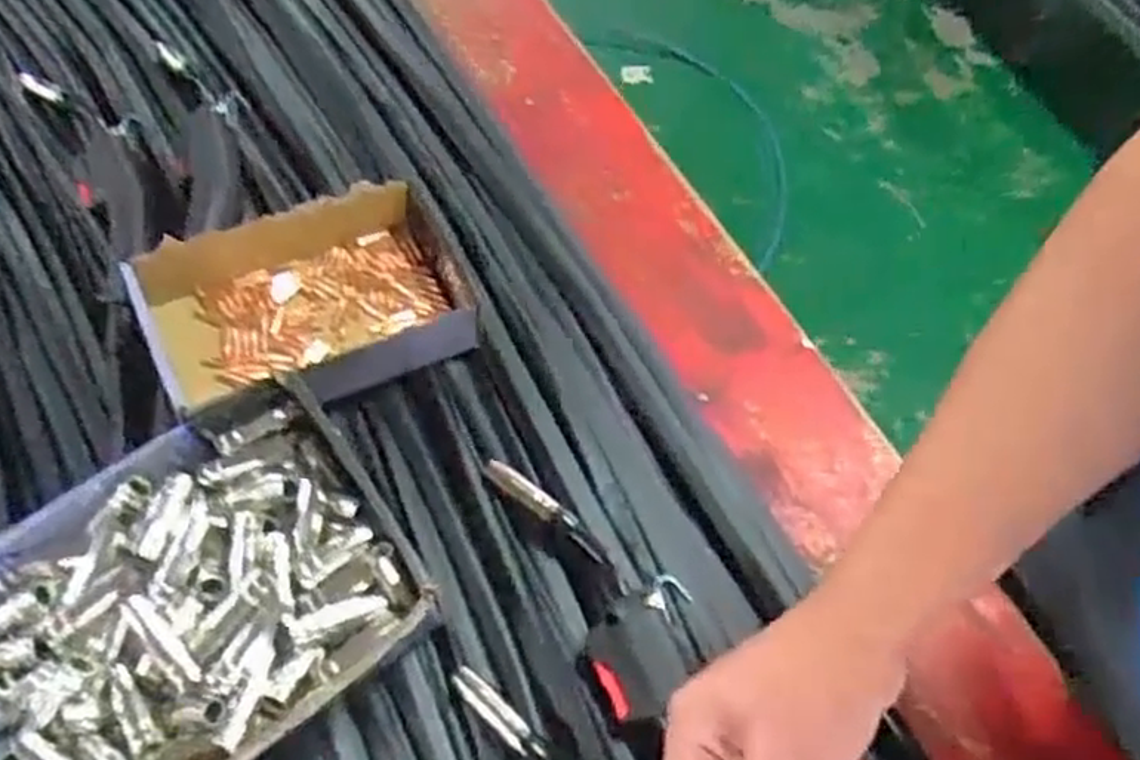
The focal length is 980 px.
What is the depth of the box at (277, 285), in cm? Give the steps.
Edge pixels: (148, 350), (453, 262)
Real span ≈ 21.4 cm
Span in the image = √((453 - 148)² + (350 - 262)²) = 317 px
Depth = focal length × real span / span in the image = 980 × 21.4 / 317 = 66.2 cm
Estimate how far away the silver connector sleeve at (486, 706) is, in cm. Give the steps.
Edge pixels: (454, 671), (528, 750)
Real span ≈ 6.2 cm
Span in the image = √((528 - 454)² + (750 - 671)²) = 108 px
Depth = focal length × real span / span in the image = 980 × 6.2 / 108 = 56.3 cm
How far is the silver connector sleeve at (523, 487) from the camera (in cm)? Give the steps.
Edge pixels: (483, 465), (562, 517)
Real span ≈ 6.0 cm
Span in the image = √((562 - 483)² + (517 - 465)²) = 95 px
Depth = focal length × real span / span in the image = 980 × 6.0 / 95 = 61.9 cm
